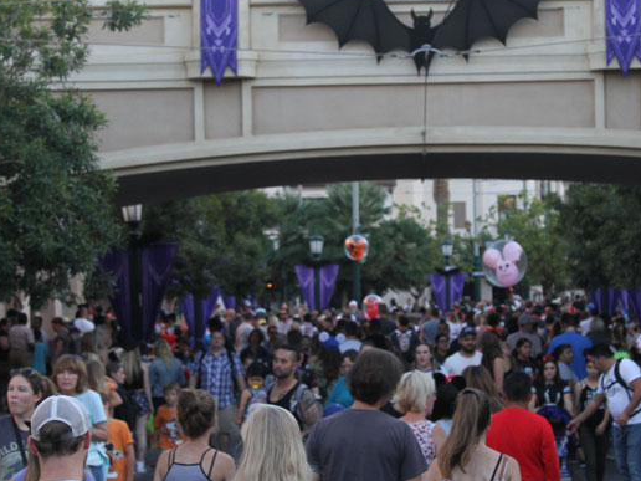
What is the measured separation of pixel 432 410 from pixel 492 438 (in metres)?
1.87

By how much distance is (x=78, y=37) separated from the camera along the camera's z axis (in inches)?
711

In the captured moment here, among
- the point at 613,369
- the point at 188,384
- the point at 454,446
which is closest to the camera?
the point at 454,446

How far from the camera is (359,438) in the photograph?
6.80 m

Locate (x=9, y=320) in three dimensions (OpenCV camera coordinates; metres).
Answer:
(-4.61, 1.17, 21.87)

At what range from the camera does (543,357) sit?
16344 mm

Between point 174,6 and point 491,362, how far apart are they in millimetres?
9436

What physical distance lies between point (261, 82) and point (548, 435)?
1301 centimetres

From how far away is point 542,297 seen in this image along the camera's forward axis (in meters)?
68.0

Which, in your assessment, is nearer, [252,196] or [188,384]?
[188,384]

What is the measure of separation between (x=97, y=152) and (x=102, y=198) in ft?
3.65

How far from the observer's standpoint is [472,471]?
6.87 metres

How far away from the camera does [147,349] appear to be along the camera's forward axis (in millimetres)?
19586

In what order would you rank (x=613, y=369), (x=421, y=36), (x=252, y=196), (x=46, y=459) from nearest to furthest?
(x=46, y=459) < (x=613, y=369) < (x=421, y=36) < (x=252, y=196)

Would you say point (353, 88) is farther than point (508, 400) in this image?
Yes

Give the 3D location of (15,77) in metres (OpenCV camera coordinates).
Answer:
(-3.68, -1.97, 17.67)

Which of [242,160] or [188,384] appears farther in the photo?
[242,160]

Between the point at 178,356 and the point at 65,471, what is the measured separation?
696 inches

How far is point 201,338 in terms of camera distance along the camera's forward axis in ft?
114

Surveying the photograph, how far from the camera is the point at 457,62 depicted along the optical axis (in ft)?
67.2

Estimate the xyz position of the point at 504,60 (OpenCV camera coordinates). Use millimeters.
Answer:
(2610, -2548, 20417)

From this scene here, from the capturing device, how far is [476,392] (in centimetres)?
699

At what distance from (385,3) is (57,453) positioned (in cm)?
1595
